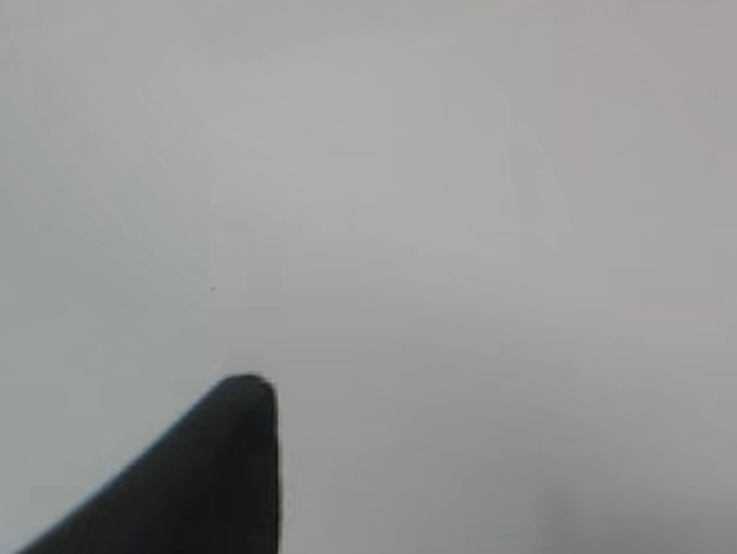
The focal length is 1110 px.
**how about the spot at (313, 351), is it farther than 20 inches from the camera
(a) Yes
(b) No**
(b)

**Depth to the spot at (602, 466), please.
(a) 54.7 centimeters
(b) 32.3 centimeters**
(b)

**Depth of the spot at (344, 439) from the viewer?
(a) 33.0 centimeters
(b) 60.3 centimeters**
(a)

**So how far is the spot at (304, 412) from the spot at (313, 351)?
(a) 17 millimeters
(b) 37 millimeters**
(a)

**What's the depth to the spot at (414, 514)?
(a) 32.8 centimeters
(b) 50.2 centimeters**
(a)

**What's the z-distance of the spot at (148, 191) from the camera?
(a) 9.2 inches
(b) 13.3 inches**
(b)

